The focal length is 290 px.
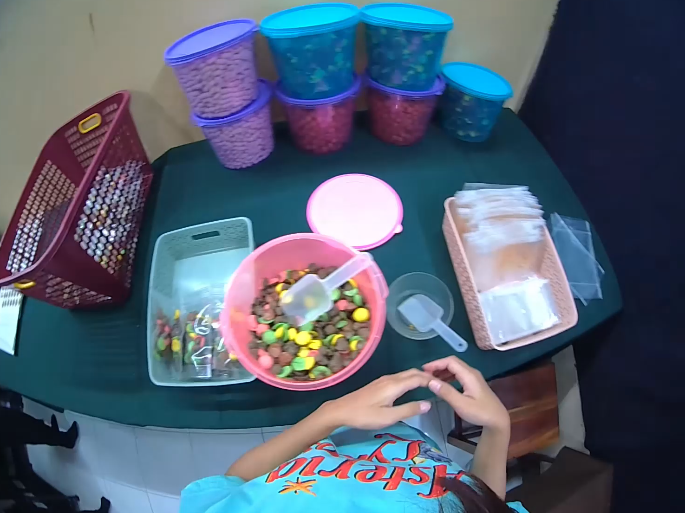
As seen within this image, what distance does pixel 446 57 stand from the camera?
2.093 feet

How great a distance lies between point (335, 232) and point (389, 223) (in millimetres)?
116

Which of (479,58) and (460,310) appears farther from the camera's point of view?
(479,58)

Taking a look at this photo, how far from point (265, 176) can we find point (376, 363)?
54.9cm

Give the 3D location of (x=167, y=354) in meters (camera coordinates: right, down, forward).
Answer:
(-0.339, 0.190, 0.454)

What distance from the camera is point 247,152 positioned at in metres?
0.655

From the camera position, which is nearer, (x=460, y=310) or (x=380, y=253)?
(x=460, y=310)

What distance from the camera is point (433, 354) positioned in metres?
0.483

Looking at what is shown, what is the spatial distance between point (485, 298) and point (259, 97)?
64.2 centimetres

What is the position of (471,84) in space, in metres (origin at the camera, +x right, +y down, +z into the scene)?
(0.340, -0.458, 0.597)

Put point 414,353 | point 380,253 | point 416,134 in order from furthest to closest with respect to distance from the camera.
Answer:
point 416,134
point 380,253
point 414,353

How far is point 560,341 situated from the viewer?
0.452 m

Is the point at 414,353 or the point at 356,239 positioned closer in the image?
the point at 414,353

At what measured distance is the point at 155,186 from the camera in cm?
70.5

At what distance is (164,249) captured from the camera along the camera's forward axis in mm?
537

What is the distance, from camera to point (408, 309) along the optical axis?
51.1 centimetres

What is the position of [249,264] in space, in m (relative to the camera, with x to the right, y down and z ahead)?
(-0.159, 0.015, 0.469)

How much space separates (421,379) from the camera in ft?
1.012

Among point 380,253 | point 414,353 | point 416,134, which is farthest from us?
point 416,134

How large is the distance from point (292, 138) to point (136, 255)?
512mm

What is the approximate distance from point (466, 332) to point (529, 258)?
22.3 centimetres

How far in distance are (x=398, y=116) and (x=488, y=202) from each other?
315 mm

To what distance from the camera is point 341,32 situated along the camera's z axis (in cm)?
43.0
